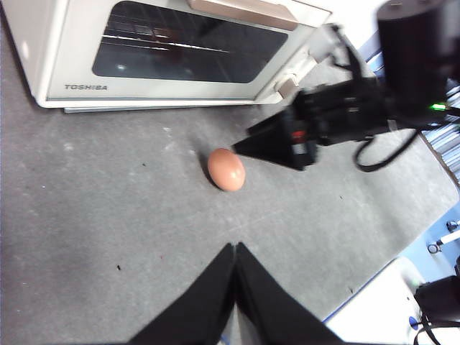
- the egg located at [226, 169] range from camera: 404 mm.
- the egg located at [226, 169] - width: 43 mm.
